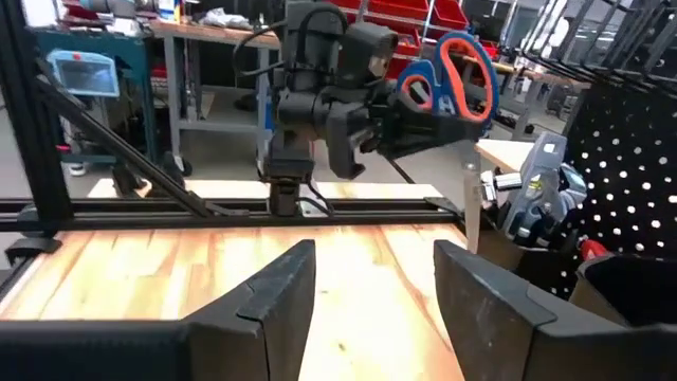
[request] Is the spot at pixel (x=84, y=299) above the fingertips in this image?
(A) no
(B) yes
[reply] A
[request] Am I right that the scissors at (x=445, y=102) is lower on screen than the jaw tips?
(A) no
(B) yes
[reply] A
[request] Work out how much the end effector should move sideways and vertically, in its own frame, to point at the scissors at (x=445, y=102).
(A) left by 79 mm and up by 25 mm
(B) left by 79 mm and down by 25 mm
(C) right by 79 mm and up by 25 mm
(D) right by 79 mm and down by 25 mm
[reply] C
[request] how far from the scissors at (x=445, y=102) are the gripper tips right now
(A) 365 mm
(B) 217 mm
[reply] B
